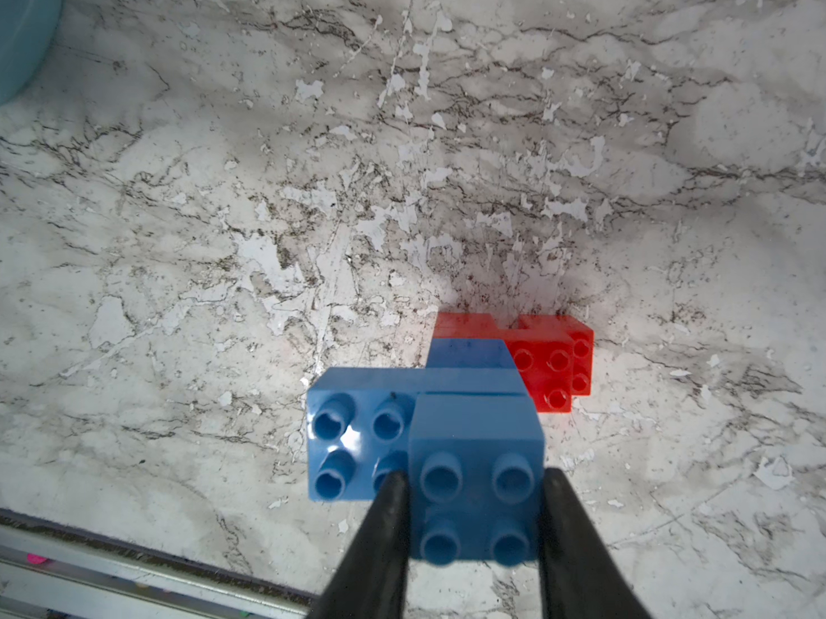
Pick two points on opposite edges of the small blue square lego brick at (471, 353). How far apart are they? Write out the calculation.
Physical span ≈ 3.0 cm
Endpoints: (429, 352), (510, 354)
Apparent span = √((510 − 429)² + (354 − 352)²) = 81 px
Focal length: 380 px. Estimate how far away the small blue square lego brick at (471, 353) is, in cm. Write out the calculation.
Depth = focal length × physical span ÷ apparent span = 380 × 3.0 ÷ 81 = 14.1 cm
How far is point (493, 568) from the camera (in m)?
0.24
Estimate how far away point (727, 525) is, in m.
0.24
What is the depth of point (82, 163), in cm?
20.6
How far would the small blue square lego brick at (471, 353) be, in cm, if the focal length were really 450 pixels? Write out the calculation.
Depth = focal length × physical span ÷ apparent span = 450 × 3.0 ÷ 81 = 16.7 cm
